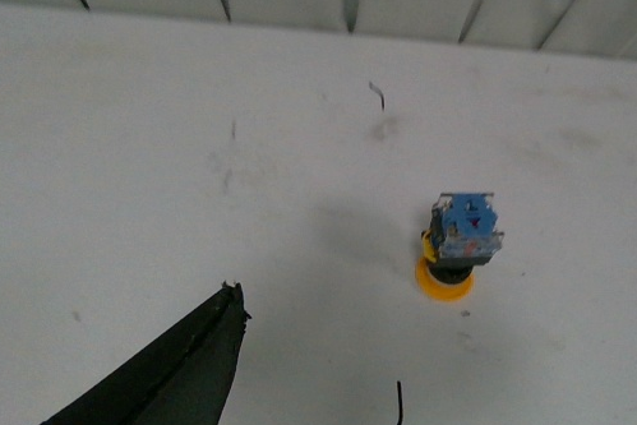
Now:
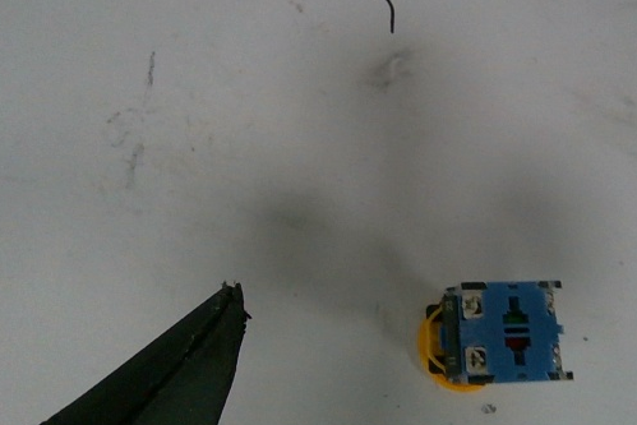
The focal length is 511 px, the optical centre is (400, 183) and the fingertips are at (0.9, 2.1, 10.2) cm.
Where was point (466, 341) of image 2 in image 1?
[446, 221]
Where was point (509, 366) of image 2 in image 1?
[470, 229]
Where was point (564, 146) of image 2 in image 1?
[498, 168]
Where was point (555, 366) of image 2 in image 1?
[494, 229]
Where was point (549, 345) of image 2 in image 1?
[490, 220]
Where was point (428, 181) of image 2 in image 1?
[413, 188]
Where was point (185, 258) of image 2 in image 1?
[263, 232]
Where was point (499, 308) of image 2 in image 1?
[461, 205]
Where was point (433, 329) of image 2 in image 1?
[427, 242]
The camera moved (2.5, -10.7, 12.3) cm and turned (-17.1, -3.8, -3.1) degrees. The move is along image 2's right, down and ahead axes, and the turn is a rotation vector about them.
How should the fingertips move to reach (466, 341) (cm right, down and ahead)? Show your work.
Match in image 1: (446, 221)
Lens distortion: small
Corrected for the turn = (446, 221) rotated by (17.1, 3.8, 3.1) degrees = (484, 70)
Parallax in y = 70 - 341 = -271 px
Pixels from centre = 70 - 183 = -113 px
Depth = (focal length * move down - pixels from centre * move ahead) / parallax = (511 * (-10.7) - (-113) * 12.3) / (-271) = (-5467.7 - (-1389.9)) / (-271) = -4077.8 / (-271) = 15.0 cm
Right of the camera = (x - centre x) * depth / focal length = (466 - 400) * 15.0 / 511 = 1.9 cm
Down from the camera = (y - centre y) * depth / focal length = (341 - 183) * 15.0 / 511 = 4.6 cm
From the fingertips = (right, down, depth) - fingertips = (1.9, 4.6, 15.0) - (0.9, 2.1, 10.2) = (1.0, 2.5, 4.8) cm
Between the fingers? no
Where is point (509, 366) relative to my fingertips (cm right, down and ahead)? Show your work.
Match in image 1: (470, 229)
Lens distortion: small
Corrected for the turn = (470, 229) rotated by (17.1, 3.8, 3.1) degrees = (508, 79)
Parallax in y = 79 - 366 = -287 px
Pixels from centre = 79 - 183 = -104 px
Depth = (focal length * move down - pixels from centre * move ahead) / parallax = (511 * (-10.7) - (-104) * 12.3) / (-287) = (-5467.7 - (-1279.2)) / (-287) = -4188.5 / (-287) = 14.6 cm
Right of the camera = (x - centre x) * depth / focal length = (509 - 400) * 14.6 / 511 = 3.1 cm
Down from the camera = (y - centre y) * depth / focal length = (366 - 183) * 14.6 / 511 = 5.2 cm
From the fingertips = (right, down, depth) - fingertips = (3.1, 5.2, 14.6) - (0.9, 2.1, 10.2) = (2.2, 3.1, 4.4) cm
Between the fingers? no
